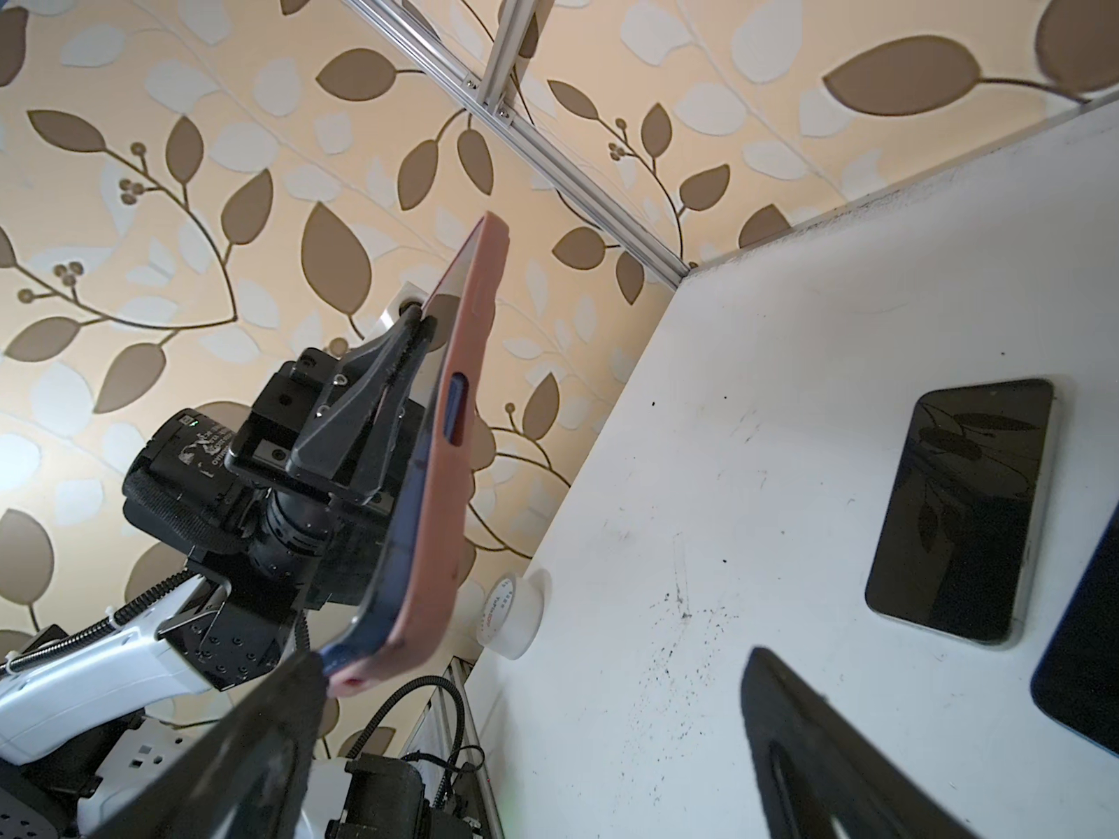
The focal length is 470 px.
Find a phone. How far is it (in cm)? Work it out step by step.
Pixel: (949, 578)
Endpoints: (938, 630), (985, 384)
Apparent span = sqrt((985 - 938)**2 + (630 - 384)**2) = 250 px
Real span ~ 14.6 cm
Depth = focal length * real span / apparent span = 470 * 14.6 / 250 = 27.4 cm
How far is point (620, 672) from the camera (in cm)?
43.9
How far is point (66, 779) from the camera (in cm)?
34.7
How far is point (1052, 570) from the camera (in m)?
0.230
